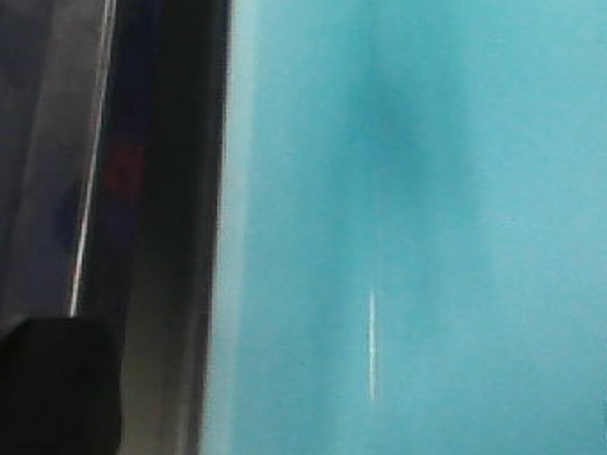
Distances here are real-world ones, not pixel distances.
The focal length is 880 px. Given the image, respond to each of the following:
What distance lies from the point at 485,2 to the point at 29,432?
185 mm

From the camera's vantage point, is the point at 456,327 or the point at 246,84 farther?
the point at 456,327

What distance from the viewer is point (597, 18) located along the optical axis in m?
0.23

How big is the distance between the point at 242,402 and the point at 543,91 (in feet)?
0.43

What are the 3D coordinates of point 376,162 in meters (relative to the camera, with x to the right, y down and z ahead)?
(0.019, -0.017, 0.231)

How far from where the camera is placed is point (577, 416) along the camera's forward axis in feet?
0.71

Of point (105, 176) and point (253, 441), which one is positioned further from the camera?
point (105, 176)

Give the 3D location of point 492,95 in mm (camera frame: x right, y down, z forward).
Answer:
(51, -36, 234)

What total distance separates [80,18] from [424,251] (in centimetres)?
12.4

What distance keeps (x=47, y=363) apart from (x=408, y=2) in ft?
0.56

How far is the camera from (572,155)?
0.23 m

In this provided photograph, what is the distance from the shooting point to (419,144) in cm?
23.2

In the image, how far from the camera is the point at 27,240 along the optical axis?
246mm

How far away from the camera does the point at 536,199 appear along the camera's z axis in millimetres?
227

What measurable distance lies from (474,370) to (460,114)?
6.6 centimetres

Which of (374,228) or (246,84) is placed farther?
(374,228)

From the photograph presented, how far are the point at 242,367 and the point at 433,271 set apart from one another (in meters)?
0.09

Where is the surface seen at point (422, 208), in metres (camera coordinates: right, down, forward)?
(0.031, -0.005, 0.230)

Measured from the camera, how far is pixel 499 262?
225 millimetres

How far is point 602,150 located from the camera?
0.23 metres

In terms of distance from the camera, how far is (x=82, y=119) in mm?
252
